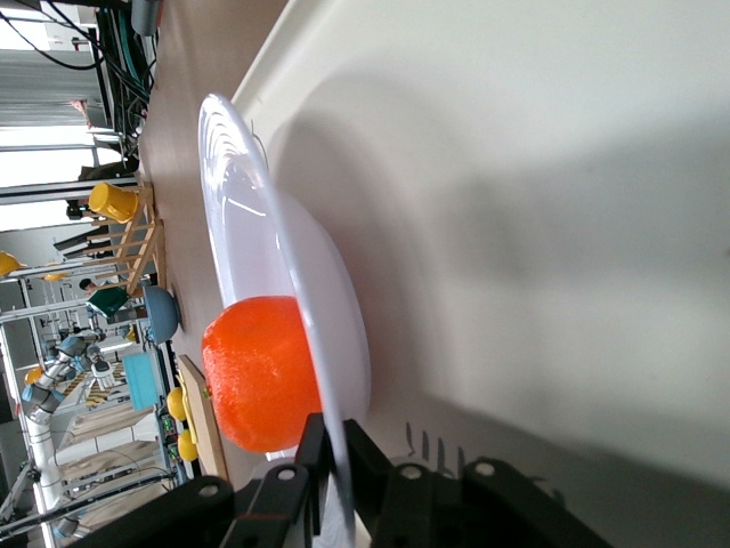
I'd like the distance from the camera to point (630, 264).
It's about 9.4 cm away.
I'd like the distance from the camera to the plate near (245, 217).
It's about 25.2 cm away.
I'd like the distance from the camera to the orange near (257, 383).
It's about 17.6 cm away.
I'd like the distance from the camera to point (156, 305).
It's about 92.8 cm away.
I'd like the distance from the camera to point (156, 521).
It's about 9.7 cm away.
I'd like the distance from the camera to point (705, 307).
It's about 8.3 cm away.
